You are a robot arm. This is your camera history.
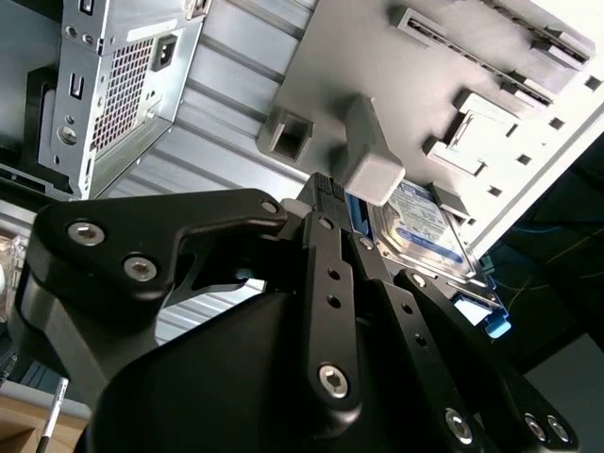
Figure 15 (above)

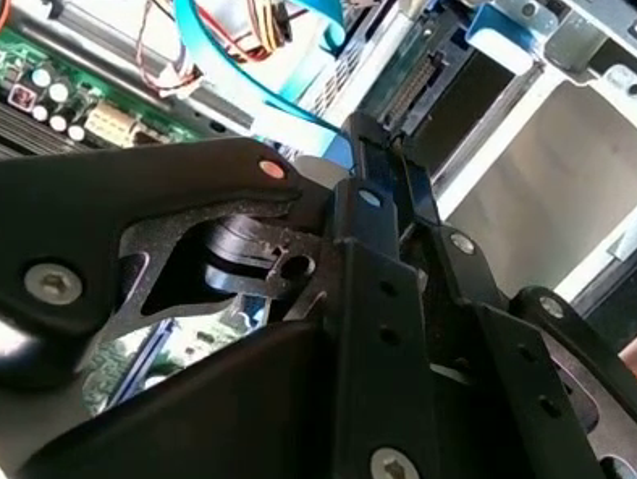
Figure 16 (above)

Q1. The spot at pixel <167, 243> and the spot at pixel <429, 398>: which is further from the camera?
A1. The spot at pixel <167, 243>

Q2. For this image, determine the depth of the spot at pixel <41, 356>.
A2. About 6.9cm

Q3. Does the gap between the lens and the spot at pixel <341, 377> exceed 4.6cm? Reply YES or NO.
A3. YES

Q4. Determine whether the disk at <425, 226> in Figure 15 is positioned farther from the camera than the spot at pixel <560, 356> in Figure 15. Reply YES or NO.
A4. NO

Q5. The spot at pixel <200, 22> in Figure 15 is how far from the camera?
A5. About 29.3cm

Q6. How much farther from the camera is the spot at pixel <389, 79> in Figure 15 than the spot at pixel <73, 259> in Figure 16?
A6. 24.3cm

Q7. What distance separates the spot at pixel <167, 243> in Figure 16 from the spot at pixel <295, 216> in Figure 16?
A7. About 2.7cm

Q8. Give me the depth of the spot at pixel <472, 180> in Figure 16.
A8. About 17.6cm

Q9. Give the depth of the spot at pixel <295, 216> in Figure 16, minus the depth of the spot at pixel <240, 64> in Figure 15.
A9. -20.7cm

